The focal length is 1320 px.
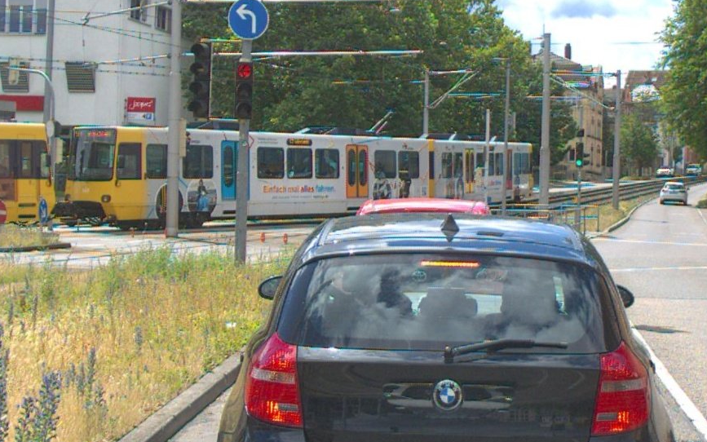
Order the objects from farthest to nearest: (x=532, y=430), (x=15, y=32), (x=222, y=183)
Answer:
(x=15, y=32) → (x=222, y=183) → (x=532, y=430)

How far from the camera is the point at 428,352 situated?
4406 millimetres

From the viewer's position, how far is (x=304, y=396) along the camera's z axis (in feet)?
14.7

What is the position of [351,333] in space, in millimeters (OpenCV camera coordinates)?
(-4, 365, 4505)

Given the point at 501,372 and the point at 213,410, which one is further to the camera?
the point at 213,410

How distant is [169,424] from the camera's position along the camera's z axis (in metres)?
8.07

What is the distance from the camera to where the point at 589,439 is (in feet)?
14.3

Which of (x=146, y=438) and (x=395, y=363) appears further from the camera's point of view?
(x=146, y=438)

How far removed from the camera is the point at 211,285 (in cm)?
1483

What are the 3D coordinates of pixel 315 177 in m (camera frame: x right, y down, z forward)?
(-1.50, -1.66, 52.25)

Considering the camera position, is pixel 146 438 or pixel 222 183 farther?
pixel 222 183

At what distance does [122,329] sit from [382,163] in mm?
43767

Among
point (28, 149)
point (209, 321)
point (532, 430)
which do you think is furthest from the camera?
point (28, 149)

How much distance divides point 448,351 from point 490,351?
140 mm

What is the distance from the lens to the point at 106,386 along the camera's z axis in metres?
8.88

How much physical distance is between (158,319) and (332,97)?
196 ft

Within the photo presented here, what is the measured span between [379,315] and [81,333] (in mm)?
7973

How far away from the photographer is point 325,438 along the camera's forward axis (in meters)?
4.45

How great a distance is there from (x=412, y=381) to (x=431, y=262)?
1.33 feet

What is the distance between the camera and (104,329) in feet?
39.4

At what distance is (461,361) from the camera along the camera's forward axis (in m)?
4.32

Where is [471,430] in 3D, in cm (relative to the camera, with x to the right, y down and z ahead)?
(39, 66, 432)

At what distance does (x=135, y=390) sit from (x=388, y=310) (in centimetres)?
418
